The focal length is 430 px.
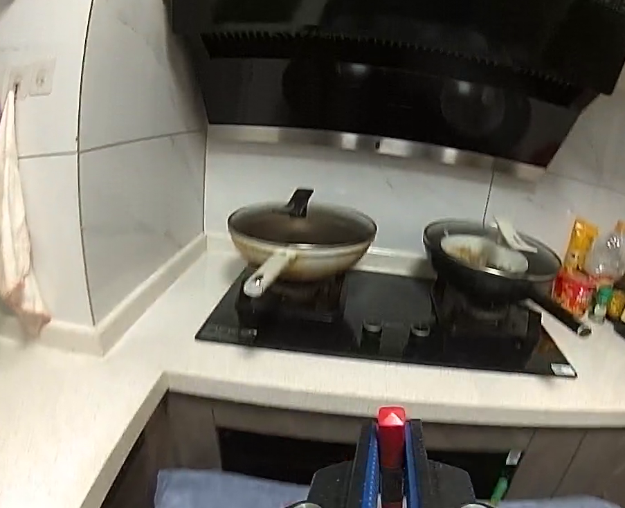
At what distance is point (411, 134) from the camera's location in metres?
1.000

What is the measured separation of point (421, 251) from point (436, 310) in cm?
27.1

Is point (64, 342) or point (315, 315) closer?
point (64, 342)

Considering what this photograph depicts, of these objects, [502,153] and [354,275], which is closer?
[502,153]

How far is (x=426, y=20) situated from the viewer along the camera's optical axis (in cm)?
68.2

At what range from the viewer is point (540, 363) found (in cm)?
73.9

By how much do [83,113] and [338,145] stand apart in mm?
646

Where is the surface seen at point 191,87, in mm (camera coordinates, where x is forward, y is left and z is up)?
(970, 309, 413)

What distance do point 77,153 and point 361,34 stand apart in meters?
0.535

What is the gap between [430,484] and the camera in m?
0.080

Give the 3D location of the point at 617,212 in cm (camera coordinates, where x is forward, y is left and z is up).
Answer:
(104.3, -89.9, 16.0)

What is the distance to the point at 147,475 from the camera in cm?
61.2

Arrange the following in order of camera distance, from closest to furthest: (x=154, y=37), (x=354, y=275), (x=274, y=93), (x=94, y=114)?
(x=94, y=114) < (x=154, y=37) < (x=274, y=93) < (x=354, y=275)

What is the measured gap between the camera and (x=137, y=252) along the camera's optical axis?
0.841 metres

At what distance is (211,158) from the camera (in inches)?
45.89

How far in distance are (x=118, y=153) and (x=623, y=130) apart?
1.278m

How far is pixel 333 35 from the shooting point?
74.7 centimetres

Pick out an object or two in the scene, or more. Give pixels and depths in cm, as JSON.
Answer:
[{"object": "white counter", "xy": [459, 391], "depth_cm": 66.5}, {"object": "black stove", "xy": [390, 336], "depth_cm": 82.5}]
